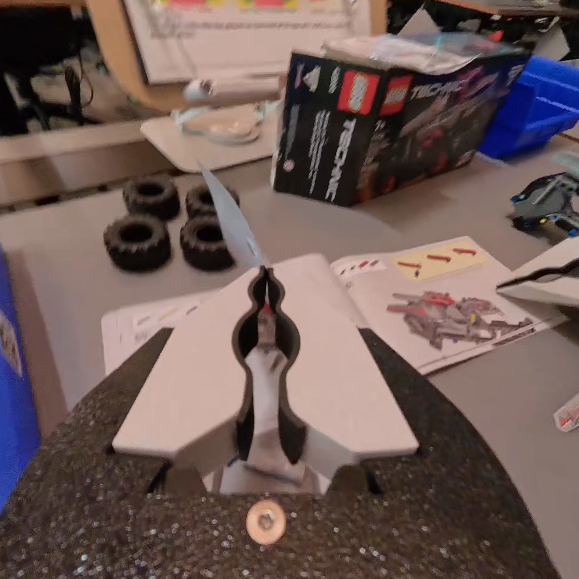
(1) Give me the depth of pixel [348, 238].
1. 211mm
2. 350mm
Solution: 2
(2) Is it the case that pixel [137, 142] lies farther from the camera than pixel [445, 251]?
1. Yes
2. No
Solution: 1
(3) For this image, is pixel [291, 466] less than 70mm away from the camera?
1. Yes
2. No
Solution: 2
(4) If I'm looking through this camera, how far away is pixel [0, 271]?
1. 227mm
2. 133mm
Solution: 1
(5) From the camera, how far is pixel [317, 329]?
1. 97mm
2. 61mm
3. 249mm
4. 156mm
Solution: 1
